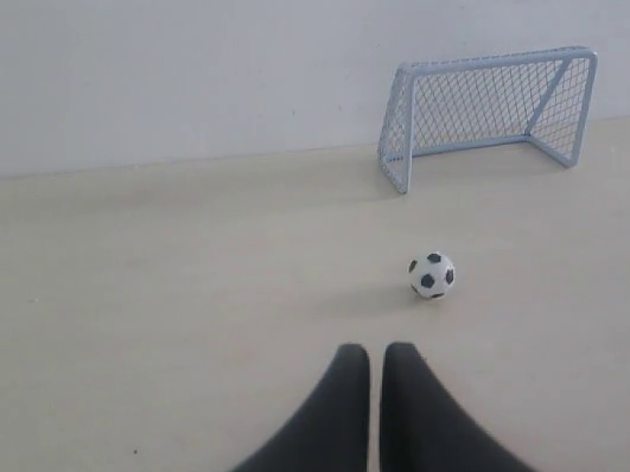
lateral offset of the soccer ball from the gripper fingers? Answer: The lateral offset of the soccer ball from the gripper fingertips is 0.038 m to the right.
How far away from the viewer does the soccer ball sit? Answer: From where the picture was taken, the soccer ball is about 0.434 m away.
